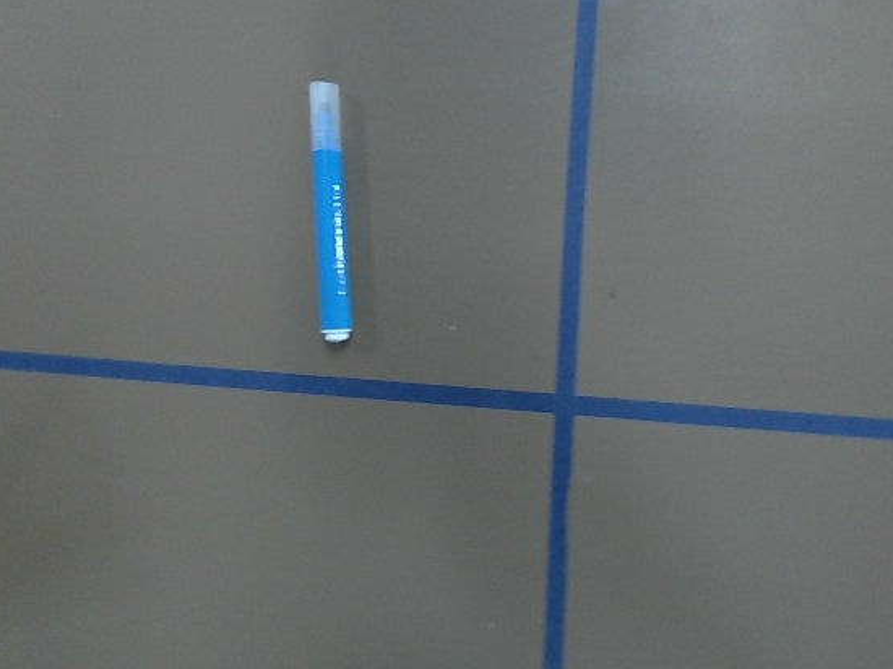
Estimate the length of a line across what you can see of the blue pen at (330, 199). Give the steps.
Physical size ≈ 13.5 cm
Edge pixels: (325, 81), (337, 342)
Size in pixels = √((337 − 325)² + (342 − 81)²) = 261 px
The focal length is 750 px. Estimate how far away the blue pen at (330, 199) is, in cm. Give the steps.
Distance = focal length × physical size / size in pixels = 750 × 13.5 / 261 = 38.8 cm
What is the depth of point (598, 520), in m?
0.376
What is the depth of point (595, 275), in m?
0.381
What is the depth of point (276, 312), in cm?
39.6
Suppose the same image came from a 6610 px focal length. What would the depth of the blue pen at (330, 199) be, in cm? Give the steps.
Distance = focal length × physical size / size in pixels = 6610 × 13.5 / 261 = 341.9 cm
